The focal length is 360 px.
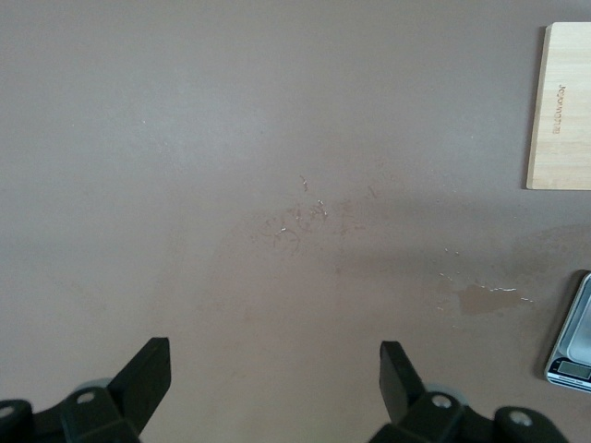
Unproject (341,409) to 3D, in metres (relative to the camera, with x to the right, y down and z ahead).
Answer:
(0.077, 0.332, 0.643)

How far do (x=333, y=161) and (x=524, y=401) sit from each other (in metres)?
0.541

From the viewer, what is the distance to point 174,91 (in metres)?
0.558

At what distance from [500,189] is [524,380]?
13.50 inches

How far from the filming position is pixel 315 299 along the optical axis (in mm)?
609

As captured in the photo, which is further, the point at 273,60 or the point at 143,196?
the point at 143,196

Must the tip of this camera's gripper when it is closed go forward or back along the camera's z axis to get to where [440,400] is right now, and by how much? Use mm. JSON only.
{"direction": "back", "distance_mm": 60}

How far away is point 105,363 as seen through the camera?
0.642 meters

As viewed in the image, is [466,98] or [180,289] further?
[180,289]

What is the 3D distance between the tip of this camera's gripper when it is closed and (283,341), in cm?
48.1

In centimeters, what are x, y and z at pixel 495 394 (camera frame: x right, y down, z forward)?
(35.0, 30.0, 62.9)

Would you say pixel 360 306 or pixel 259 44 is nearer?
pixel 259 44

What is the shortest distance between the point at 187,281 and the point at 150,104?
0.293 m

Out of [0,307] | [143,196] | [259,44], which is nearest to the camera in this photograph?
[259,44]

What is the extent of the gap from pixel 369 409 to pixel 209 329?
1.058 ft

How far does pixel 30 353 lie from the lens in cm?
64.3

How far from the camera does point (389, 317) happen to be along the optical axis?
61.0 cm

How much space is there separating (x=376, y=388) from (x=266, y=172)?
0.424 m

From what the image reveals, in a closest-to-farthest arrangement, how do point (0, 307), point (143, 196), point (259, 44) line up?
point (259, 44), point (143, 196), point (0, 307)

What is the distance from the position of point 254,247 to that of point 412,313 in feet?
0.952

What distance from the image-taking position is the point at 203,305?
617mm

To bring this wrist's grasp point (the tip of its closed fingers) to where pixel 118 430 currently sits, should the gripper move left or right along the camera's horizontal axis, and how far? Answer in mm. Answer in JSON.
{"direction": "left", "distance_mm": 33}

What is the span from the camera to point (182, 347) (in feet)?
2.074

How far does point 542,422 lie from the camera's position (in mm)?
95

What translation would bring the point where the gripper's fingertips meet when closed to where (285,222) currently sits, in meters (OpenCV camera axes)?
(-0.010, -0.066, 0.424)

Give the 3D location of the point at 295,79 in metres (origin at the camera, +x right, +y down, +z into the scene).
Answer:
(-0.004, -0.225, 0.550)

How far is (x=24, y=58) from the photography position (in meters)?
0.556
